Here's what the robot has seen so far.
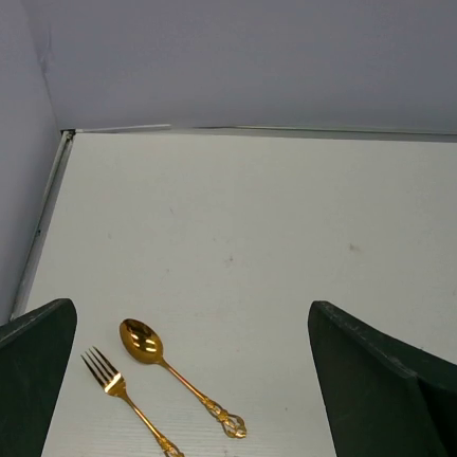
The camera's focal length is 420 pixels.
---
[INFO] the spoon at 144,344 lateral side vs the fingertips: Left.
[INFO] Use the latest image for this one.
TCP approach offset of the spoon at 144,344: 16.5 centimeters.
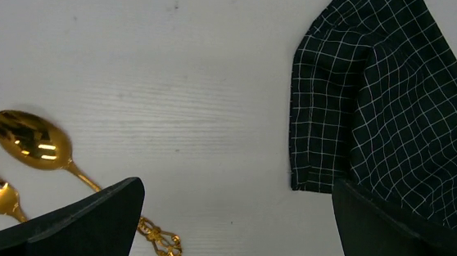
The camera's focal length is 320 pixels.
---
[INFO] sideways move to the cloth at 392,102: 16.0 centimeters right.
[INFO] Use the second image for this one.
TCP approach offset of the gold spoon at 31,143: 9.1 centimeters.
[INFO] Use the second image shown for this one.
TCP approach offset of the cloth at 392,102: 17.7 centimeters.
